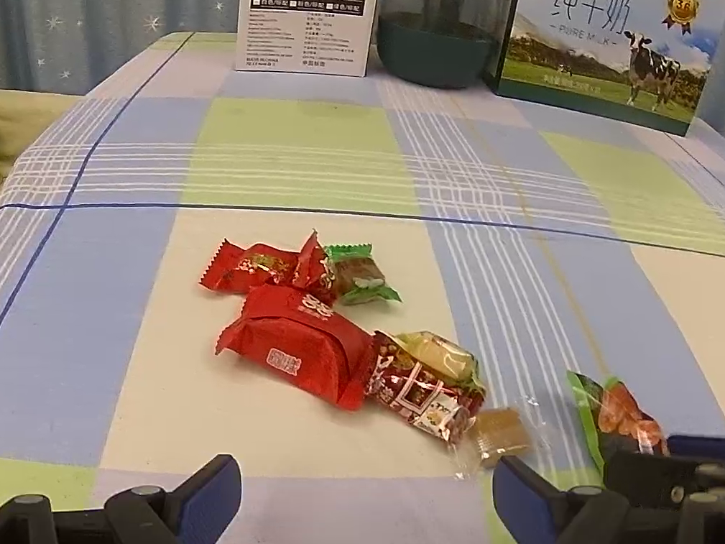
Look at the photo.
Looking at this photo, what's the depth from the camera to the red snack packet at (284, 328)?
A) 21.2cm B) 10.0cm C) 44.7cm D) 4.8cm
A
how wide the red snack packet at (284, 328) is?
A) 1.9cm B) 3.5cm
B
